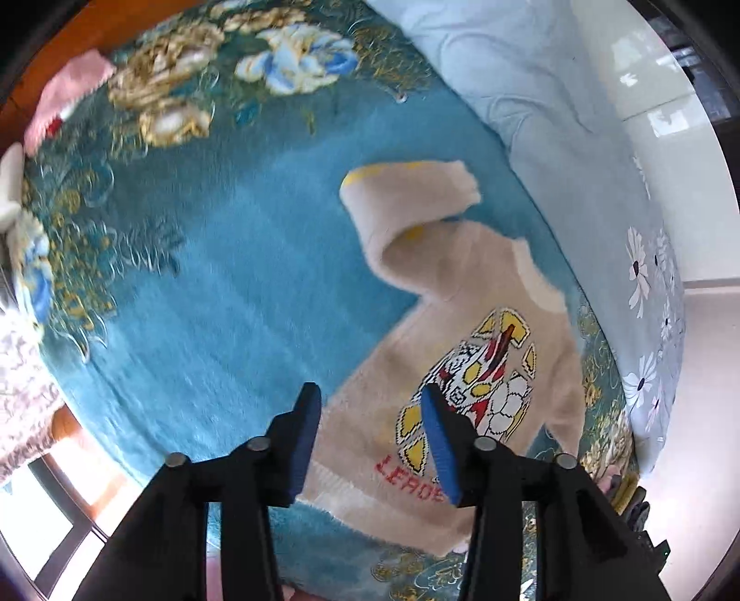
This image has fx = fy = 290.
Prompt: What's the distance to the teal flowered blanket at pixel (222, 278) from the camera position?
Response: 26.4cm

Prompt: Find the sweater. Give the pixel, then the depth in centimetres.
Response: (444, 352), 31.0cm

